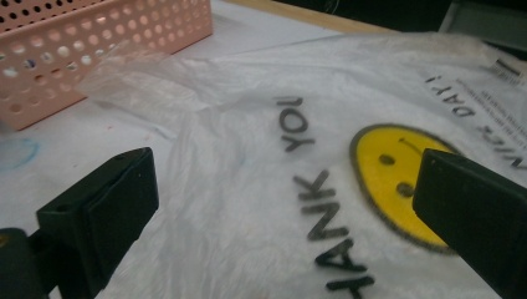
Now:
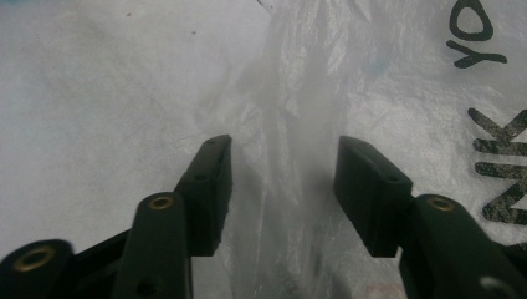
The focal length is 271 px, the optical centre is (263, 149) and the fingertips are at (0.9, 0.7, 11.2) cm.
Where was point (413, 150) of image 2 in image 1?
[264, 210]
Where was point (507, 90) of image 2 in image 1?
[315, 160]
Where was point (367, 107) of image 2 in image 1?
[234, 190]
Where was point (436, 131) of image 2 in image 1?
[277, 194]
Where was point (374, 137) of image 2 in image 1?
[240, 208]
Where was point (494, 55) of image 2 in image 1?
[307, 140]
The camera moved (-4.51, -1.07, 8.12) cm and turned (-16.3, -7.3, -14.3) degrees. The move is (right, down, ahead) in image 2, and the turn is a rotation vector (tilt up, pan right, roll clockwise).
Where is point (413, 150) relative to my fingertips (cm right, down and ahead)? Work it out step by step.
Same point in image 1: (264, 210)
Lens distortion: small
Without the rotation = (264, 210) rotated by (16.3, 7.3, 14.3) degrees = (293, 135)
Parallax in x = 293 - 413 = -120 px
Pixels from centre = 293 - 263 = 30 px
Depth = (focal length × move right - pixels from centre × move ahead) / parallax = (271 × (-4.51) - 30 × 8.12) / (-120) = (-1222.21 - 243.6) / (-120) = -1465.81 / (-120) = 12.2 cm
Right of the camera = (x - centre x) × depth / focal length = (413 - 263) × 12.2 / 271 = 6.8 cm
Down from the camera = (y - centre y) × depth / focal length = (150 - 149) × 12.2 / 271 = 0.0 cm
Offset = (right, down, depth) - fingertips = (6.8, 0.0, 12.2) - (0.9, 0.7, 11.2) = (5.9, -0.7, 1.0) cm
Would the fingertips close on that exact spot? no
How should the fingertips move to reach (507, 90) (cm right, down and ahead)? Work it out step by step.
Same point in image 1: (315, 160)
Lens distortion: small
Without the rotation = (315, 160) rotated by (16.3, 7.3, 14.3) degrees = (359, 99)
Parallax in x = 359 - 507 = -148 px
Pixels from centre = 359 - 263 = 96 px
Depth = (focal length × move right - pixels from centre × move ahead) / parallax = (271 × (-4.51) - 96 × 8.12) / (-148) = (-1222.21 - 779.52) / (-148) = -2001.73 / (-148) = 13.5 cm
Right of the camera ≈ 12.3 cm
Down from the camera ≈ -3.0 cm
Offset = (right, down, depth) - fingertips = (12.3, -3.0, 13.5) - (0.9, 0.7, 11.2) = (11.4, -3.7, 2.3) cm
Would the fingertips close on that exact spot? no
